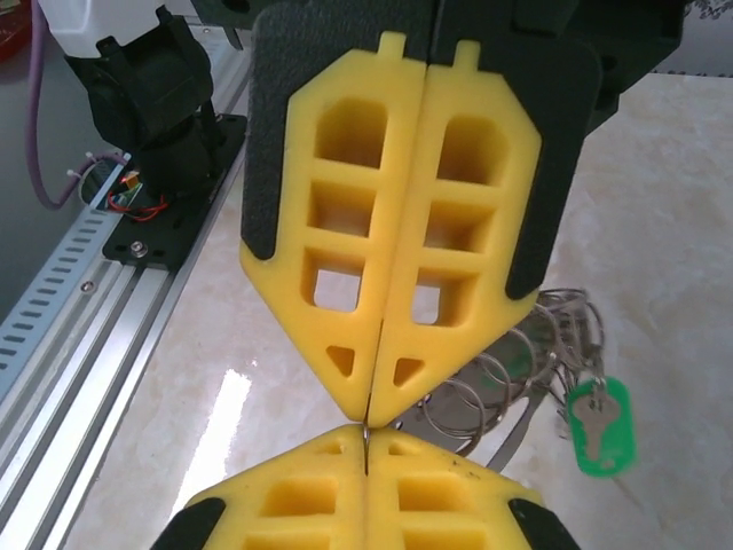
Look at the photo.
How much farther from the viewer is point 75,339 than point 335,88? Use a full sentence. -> Taking point 335,88 as the reference, point 75,339 is farther away by 27.4 cm.
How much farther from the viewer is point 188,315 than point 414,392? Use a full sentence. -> Taking point 414,392 as the reference, point 188,315 is farther away by 27.0 cm.
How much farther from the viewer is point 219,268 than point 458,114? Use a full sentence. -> Taking point 458,114 as the reference, point 219,268 is farther away by 30.7 cm.
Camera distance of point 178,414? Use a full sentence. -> The scene depth at point 178,414 is 30.6 cm.
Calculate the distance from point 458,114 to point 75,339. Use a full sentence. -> Point 458,114 and point 75,339 sit about 36.9 cm from each other.
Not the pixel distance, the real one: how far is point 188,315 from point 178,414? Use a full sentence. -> The vector from point 188,315 to point 178,414 has a length of 7.8 cm.
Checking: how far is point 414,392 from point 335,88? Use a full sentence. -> As the crow flies, point 414,392 to point 335,88 is 5.2 cm.
